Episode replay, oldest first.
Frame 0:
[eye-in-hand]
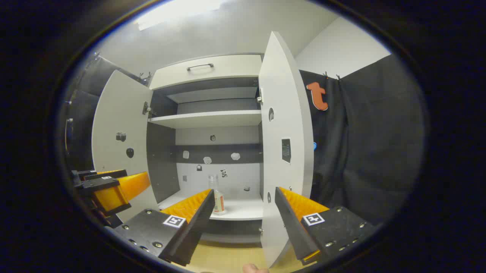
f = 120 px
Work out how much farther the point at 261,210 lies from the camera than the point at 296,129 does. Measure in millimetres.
288 millimeters
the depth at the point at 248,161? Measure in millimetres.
726 millimeters
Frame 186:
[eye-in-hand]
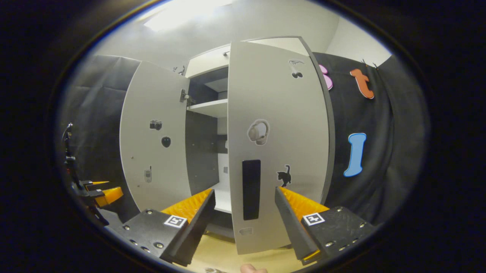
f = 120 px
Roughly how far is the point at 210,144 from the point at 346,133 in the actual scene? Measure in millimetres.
809 millimeters
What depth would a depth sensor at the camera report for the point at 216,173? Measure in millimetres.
732 millimeters
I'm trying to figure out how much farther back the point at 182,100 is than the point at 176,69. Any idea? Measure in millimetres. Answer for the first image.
227 millimeters
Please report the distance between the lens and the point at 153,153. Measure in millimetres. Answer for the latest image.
313 millimeters
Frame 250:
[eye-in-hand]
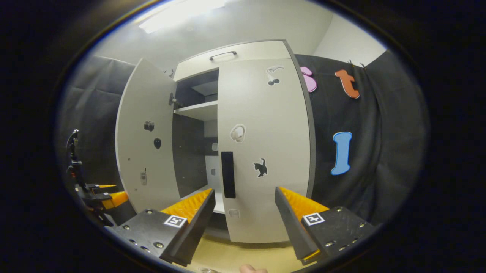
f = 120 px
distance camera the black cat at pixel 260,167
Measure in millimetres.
327 millimeters
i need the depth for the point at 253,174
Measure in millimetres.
331 millimeters
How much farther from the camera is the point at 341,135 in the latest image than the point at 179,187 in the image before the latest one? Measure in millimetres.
164 millimeters
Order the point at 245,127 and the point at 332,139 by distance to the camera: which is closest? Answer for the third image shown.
The point at 245,127
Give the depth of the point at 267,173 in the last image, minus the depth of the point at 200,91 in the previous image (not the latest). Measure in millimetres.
-222 millimeters
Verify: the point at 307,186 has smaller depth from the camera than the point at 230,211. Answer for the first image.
Yes
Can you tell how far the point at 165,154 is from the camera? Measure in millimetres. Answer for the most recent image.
414 millimeters
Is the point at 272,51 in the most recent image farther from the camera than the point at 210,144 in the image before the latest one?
No
